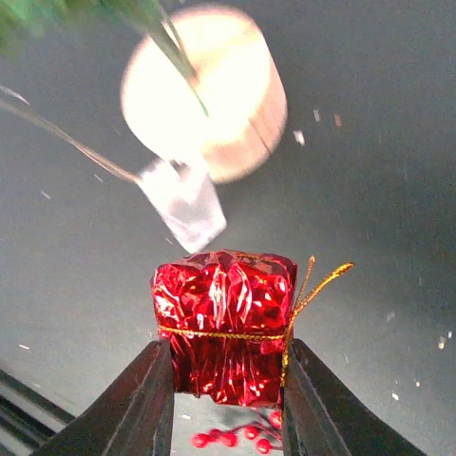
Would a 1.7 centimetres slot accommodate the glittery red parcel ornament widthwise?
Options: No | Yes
No
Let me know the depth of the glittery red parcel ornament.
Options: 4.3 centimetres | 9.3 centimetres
9.3 centimetres
